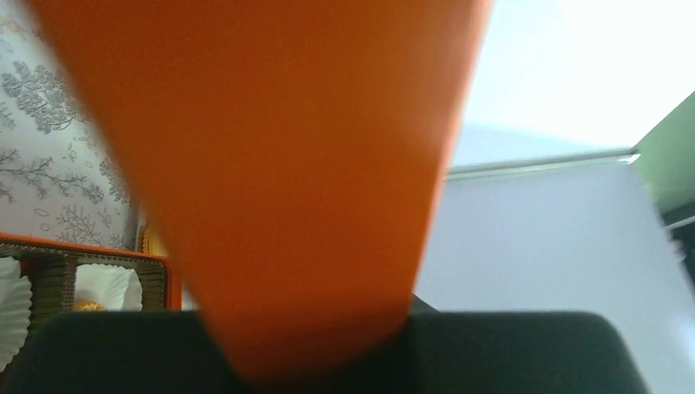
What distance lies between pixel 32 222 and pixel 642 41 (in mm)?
983

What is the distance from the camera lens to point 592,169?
94.4 centimetres

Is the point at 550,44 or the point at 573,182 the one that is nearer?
the point at 550,44

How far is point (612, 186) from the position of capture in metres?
0.922

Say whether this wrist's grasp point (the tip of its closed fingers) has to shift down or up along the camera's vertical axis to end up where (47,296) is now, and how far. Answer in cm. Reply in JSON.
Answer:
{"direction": "down", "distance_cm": 4.3}

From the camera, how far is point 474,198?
3.118ft

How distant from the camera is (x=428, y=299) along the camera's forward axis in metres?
0.875

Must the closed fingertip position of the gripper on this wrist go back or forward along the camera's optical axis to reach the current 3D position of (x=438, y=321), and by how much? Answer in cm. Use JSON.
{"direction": "back", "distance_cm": 11.6}

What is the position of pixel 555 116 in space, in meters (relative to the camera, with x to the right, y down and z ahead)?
(0.500, -0.203, 0.848)

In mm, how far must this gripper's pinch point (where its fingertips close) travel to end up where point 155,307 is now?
268

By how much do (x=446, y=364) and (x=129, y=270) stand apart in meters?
0.369

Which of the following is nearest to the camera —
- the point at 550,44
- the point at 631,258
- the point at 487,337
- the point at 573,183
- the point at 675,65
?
the point at 487,337

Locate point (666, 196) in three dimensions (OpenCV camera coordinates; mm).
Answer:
(2312, -31, 2539)

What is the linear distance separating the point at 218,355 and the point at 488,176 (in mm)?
1020

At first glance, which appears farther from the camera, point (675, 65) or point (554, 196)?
point (554, 196)

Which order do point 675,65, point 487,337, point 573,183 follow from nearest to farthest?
point 487,337 → point 675,65 → point 573,183

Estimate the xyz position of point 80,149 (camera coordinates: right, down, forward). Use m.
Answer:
(-0.234, -0.044, 0.303)

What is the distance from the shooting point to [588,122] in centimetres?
87.7

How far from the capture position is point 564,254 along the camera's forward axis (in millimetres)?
872

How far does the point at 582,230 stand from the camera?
88.9 cm

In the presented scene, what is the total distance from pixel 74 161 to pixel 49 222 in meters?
0.058

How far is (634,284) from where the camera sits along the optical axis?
830mm

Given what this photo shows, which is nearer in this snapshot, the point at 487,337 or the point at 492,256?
the point at 487,337

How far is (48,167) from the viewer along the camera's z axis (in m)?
0.272

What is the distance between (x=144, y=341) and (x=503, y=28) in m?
0.759

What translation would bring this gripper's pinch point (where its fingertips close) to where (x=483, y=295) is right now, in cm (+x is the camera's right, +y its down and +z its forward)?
(33.2, 21.2, 71.1)
